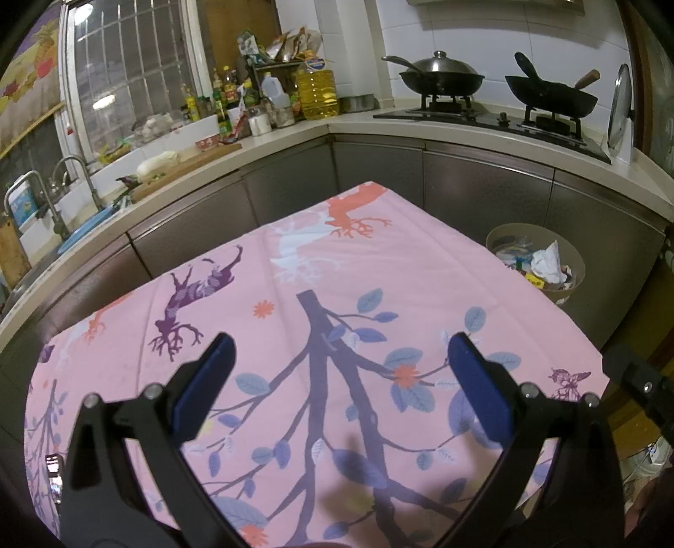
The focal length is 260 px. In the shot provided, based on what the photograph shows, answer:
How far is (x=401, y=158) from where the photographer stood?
744mm

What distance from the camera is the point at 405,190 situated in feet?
2.63

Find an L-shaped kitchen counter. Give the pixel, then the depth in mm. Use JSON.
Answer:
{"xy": [362, 122], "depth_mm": 759}

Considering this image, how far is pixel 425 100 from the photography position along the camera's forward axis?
82.0 centimetres

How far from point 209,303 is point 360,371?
257mm

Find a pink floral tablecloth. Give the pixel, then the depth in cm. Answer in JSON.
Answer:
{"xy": [379, 269], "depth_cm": 36.9}

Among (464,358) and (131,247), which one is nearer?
(464,358)

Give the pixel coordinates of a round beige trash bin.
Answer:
[577,263]

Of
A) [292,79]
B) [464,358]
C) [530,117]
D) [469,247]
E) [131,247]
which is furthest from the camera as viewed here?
[292,79]

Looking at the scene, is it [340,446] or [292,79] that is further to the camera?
[292,79]

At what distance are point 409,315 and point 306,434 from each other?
178mm

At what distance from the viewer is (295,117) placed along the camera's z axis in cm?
103.3

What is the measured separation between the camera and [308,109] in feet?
3.32

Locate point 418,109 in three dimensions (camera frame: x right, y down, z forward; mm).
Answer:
(293, -590, 819)

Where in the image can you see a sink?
[33, 277]

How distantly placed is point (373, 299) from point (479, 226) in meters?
0.52

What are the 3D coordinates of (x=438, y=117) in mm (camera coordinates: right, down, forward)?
(301, -459, 669)

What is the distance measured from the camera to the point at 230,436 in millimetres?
208

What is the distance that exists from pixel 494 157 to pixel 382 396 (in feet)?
2.01

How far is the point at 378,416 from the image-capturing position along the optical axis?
21.6cm

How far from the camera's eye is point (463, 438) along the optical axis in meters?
0.18
